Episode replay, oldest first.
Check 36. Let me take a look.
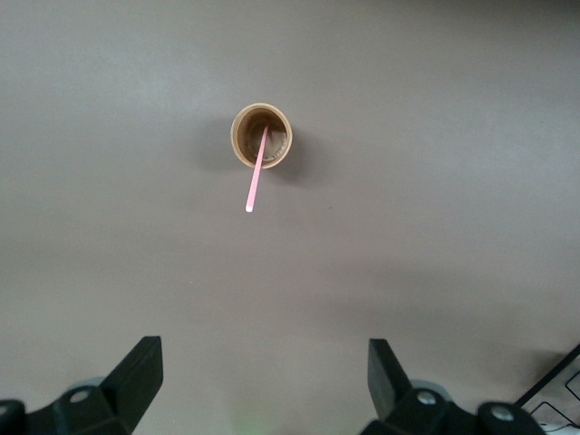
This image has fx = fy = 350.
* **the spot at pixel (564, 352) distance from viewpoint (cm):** 64.2
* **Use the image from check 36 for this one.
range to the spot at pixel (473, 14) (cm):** 54.2
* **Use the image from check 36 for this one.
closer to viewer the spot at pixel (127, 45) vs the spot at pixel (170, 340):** spot at pixel (127, 45)
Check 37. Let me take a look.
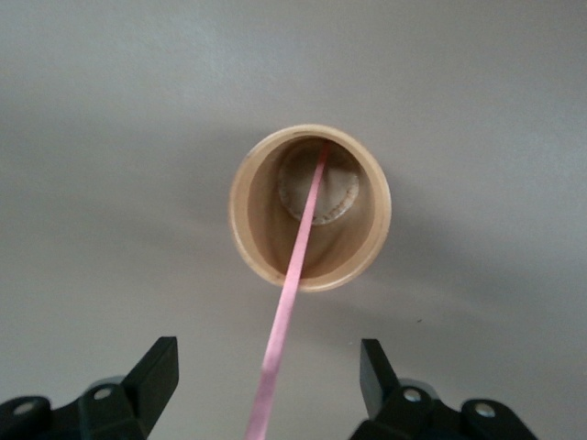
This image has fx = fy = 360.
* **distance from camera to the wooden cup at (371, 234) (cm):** 17.7
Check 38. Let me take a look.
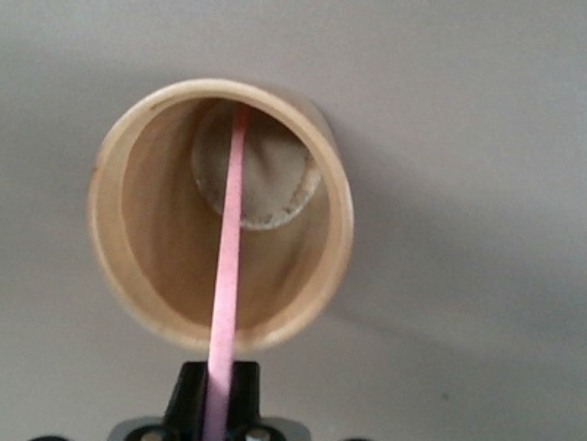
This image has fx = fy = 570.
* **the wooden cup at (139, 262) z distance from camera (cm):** 19.0
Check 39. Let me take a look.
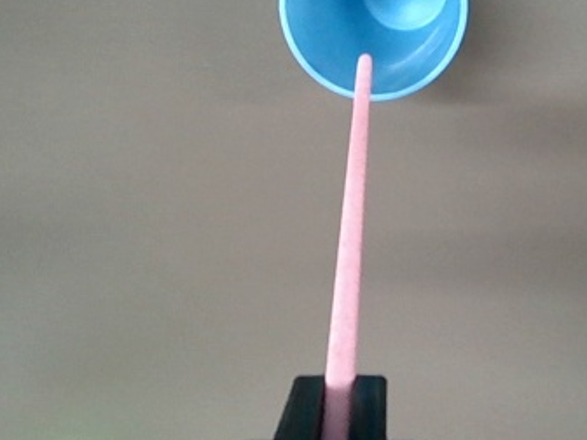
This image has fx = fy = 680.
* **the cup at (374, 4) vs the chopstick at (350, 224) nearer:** chopstick
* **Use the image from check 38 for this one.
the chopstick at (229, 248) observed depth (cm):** 19.1
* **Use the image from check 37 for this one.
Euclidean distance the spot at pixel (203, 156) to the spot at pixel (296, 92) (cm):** 9.3
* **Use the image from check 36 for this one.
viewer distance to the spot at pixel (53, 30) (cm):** 54.5
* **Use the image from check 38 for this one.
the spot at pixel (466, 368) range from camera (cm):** 31.3
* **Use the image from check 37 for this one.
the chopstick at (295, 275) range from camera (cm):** 17.4
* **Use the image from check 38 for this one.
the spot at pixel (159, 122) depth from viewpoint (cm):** 19.7
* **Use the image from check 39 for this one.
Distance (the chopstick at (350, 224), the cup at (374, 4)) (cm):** 19.6
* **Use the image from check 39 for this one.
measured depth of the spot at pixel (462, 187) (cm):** 39.9
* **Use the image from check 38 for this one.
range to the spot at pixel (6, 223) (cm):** 30.2
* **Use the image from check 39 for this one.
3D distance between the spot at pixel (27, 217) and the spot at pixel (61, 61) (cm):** 12.0
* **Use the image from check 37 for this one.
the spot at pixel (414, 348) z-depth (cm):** 31.7
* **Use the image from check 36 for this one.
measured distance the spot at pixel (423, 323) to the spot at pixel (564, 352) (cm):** 27.0
